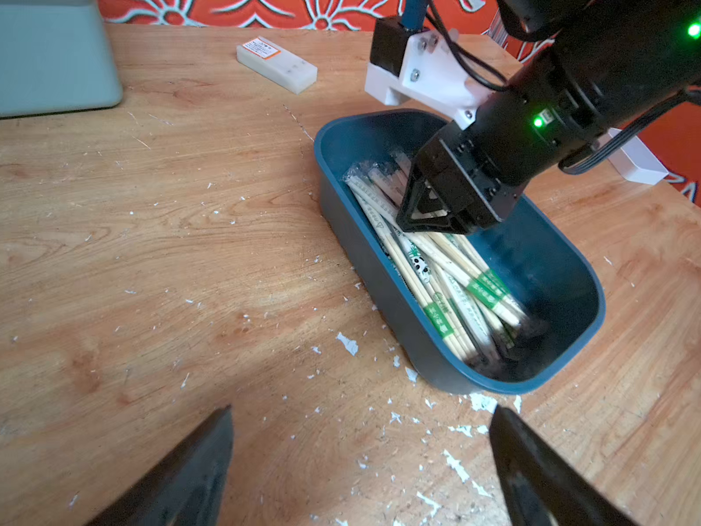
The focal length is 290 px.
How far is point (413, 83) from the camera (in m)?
0.207
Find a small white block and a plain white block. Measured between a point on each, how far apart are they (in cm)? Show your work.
Small white block: at (265, 57), depth ≈ 38.4 cm
Plain white block: at (633, 159), depth ≈ 48.8 cm
Difference across the image ≈ 58.5 cm
Depth difference = 48.8 - 38.4 = 10.4 cm
Straight-line distance = sqrt(difference across the image^2 + depth difference^2) = sqrt(58.5^2 + 10.4^2) = 59.4 cm
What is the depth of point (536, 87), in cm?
16.2
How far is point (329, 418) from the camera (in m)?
0.196
